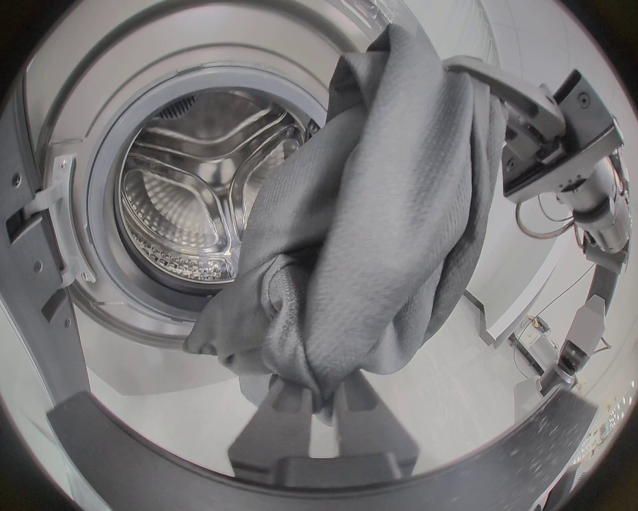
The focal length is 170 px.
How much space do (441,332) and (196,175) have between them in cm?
156.4

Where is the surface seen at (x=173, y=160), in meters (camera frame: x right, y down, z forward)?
(-0.321, -0.210, 0.282)

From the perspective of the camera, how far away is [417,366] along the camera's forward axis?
0.697 meters

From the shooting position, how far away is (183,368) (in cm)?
24.5

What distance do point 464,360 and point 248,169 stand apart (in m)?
1.574

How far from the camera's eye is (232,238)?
0.488 m

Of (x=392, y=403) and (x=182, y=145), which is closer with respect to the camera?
(x=182, y=145)

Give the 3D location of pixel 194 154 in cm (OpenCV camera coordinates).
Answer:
(-27.7, -22.5, 29.9)

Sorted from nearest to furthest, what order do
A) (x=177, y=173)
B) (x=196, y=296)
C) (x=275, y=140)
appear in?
1. (x=196, y=296)
2. (x=177, y=173)
3. (x=275, y=140)

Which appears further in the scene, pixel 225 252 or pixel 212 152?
pixel 225 252

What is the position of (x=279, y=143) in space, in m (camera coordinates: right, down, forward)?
(-0.103, -0.297, 0.407)

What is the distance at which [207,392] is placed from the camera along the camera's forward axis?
1.090 ft

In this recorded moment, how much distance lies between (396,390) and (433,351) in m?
0.463

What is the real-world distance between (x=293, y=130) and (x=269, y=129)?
0.233 ft

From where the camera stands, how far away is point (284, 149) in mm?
426

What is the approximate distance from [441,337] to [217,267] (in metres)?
1.365

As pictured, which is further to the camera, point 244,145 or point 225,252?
point 225,252

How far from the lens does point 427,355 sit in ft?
2.576

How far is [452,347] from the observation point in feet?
3.010

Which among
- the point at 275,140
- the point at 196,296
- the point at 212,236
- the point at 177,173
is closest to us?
the point at 196,296

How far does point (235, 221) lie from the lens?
18.15 inches

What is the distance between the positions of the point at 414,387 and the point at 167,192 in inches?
43.43

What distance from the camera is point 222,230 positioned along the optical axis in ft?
1.496
